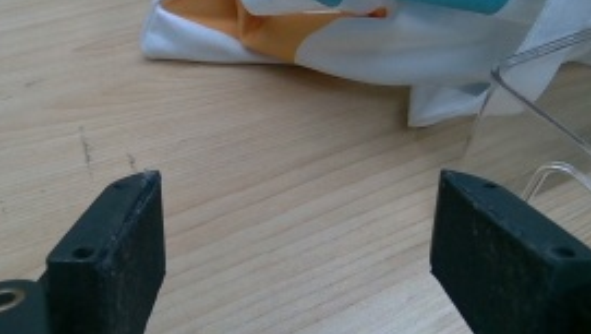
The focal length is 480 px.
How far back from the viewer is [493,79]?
0.192 meters

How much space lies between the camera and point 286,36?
25.5 centimetres

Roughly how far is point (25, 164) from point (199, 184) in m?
0.092

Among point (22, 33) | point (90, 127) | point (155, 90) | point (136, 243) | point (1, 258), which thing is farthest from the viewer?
point (22, 33)

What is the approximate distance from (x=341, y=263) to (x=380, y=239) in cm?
2.2

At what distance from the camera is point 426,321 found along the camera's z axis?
18.6 centimetres

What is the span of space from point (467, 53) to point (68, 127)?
20.6 centimetres

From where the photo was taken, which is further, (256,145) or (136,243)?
(256,145)

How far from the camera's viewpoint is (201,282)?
191 mm

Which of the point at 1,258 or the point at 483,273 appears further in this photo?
the point at 1,258

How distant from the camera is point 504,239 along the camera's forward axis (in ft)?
0.267

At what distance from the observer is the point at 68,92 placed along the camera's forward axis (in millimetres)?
271

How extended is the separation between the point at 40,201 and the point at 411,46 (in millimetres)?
190

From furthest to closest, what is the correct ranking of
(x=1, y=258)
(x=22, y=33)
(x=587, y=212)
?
(x=22, y=33), (x=587, y=212), (x=1, y=258)

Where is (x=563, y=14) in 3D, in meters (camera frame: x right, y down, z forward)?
(0.100, -0.057, 0.188)

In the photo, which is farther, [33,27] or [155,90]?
[33,27]

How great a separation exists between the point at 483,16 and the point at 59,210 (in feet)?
0.670

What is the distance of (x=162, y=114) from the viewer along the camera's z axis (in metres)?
0.262

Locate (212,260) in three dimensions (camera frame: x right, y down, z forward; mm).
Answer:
(-36, 40, 199)

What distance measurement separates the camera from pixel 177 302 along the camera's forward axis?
18.5cm

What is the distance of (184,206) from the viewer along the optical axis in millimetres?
218

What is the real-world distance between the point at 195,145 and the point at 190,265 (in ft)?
0.240

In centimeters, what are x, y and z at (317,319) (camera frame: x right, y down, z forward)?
(0.8, 5.9, 18.4)
